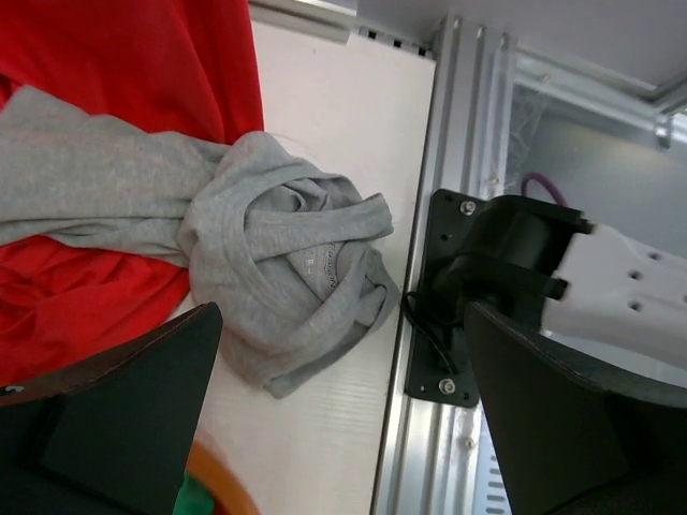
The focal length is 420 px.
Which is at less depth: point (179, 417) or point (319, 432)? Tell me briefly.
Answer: Point (179, 417).
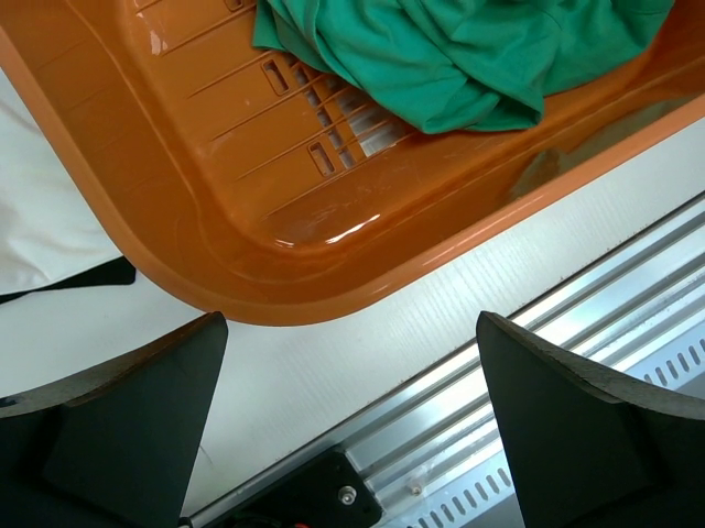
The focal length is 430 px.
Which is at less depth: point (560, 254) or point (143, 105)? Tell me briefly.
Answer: Point (143, 105).
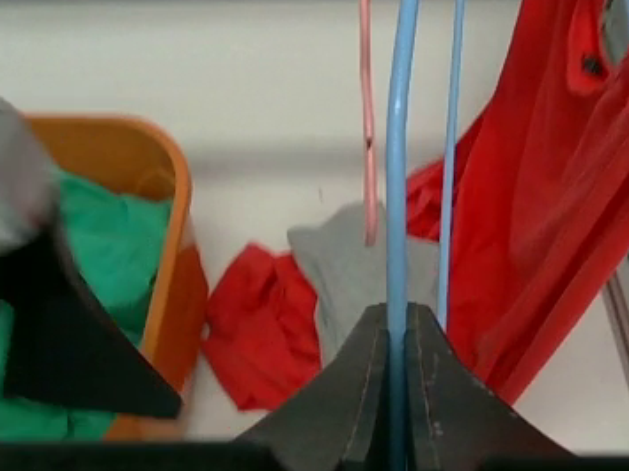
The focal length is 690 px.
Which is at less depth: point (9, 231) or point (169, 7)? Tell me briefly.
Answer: Point (9, 231).
